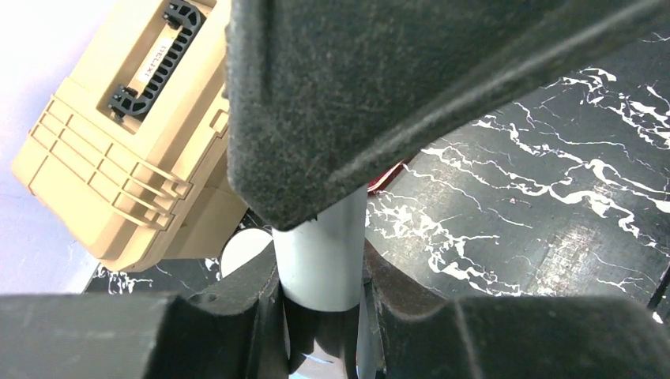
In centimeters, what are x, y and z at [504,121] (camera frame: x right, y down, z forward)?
(23.2, -9.4, 44.9)

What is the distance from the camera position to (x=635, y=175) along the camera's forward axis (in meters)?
0.39

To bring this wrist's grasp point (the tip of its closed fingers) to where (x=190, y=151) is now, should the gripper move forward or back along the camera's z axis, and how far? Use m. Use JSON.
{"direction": "forward", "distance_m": 0.213}

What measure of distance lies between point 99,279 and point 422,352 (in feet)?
2.35

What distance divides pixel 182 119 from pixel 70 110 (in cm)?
15.9

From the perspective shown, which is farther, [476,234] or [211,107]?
[476,234]

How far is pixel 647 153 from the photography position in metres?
0.39

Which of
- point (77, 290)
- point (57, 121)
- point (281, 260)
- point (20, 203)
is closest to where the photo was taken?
point (281, 260)

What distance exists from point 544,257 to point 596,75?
0.24 metres

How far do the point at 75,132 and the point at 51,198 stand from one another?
78mm

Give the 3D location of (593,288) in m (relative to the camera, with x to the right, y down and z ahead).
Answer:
(0.298, 0.108, 0.379)

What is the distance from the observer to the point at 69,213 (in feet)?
1.18

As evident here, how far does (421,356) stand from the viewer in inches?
1.86

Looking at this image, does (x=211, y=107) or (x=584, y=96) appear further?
(x=584, y=96)

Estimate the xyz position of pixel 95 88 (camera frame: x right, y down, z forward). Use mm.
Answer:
(-270, -121, 392)

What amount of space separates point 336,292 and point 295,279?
1.2 cm

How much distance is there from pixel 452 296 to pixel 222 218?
0.32 meters

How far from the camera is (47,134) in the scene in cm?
40.0

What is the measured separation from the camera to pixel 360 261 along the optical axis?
0.326 feet

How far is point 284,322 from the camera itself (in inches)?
3.87

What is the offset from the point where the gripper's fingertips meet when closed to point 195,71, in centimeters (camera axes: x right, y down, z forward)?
(-13.3, -14.1, 19.6)

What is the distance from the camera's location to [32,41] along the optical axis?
43.3cm

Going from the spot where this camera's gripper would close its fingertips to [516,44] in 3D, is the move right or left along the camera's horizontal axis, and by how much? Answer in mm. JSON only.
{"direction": "right", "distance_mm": 25}

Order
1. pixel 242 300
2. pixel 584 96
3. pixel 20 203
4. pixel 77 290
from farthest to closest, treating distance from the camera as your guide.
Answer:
pixel 77 290, pixel 20 203, pixel 584 96, pixel 242 300

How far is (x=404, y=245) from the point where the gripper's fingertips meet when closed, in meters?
0.33

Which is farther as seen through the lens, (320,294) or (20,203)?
(20,203)

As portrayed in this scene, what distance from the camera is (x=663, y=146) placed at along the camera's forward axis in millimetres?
388
